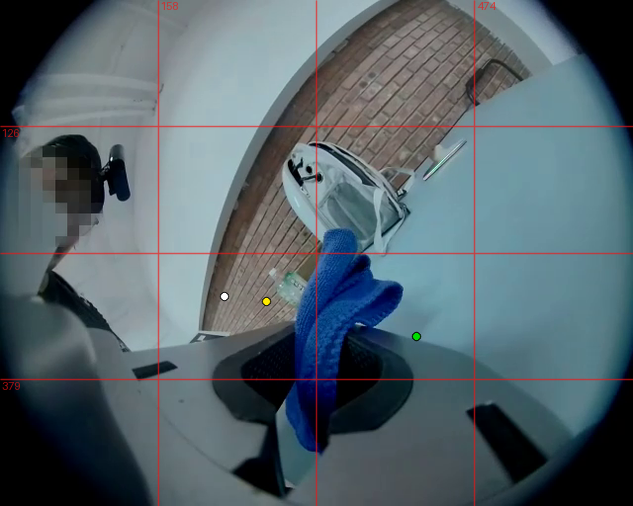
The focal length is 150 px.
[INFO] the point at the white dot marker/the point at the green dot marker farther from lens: the point at the white dot marker
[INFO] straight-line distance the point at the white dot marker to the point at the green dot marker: 165 cm
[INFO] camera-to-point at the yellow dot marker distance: 117 cm
